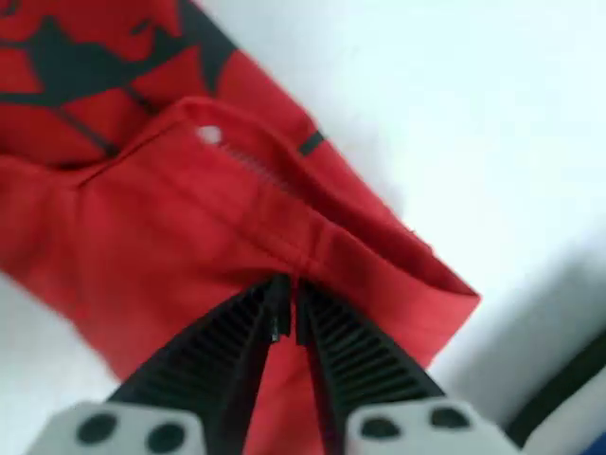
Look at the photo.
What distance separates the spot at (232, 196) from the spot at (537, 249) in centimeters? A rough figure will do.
12

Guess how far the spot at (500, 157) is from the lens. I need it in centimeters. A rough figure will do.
17

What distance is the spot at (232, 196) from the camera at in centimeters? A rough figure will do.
14

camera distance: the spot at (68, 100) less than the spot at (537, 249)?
Yes

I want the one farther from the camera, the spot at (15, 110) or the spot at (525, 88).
spot at (525, 88)

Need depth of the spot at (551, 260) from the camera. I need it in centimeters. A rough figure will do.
18

